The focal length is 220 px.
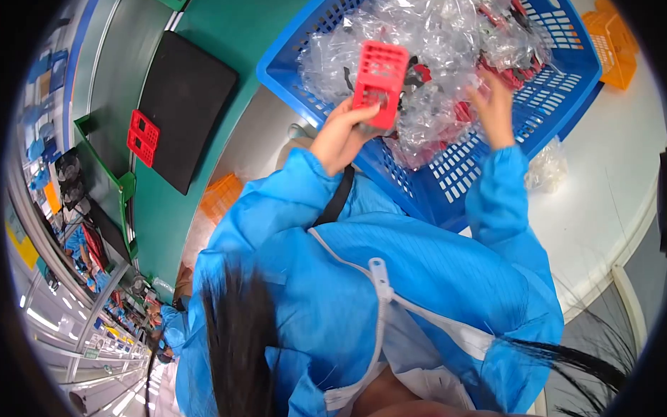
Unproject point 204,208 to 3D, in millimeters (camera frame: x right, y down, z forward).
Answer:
(-671, 6, 1005)

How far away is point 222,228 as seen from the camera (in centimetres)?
29.2

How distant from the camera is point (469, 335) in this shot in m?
0.092

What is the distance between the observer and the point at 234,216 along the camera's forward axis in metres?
0.293

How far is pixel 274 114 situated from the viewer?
939 millimetres

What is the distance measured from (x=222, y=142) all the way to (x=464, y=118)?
0.635 metres

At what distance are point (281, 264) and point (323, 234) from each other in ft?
0.220

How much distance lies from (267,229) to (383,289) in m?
0.191

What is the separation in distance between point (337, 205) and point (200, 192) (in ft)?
1.334

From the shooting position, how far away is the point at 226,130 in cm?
42.3

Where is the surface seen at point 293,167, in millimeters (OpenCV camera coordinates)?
(-51, -52, 273)

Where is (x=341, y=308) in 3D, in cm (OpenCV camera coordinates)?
(0.5, 6.7, 13.6)

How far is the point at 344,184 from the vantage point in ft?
1.255

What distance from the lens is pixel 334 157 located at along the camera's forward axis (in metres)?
0.293

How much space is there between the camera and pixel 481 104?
0.260 m

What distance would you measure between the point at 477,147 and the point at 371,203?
34.6 centimetres

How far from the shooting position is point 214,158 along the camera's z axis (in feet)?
1.522

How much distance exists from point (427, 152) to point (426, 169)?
0.172 feet
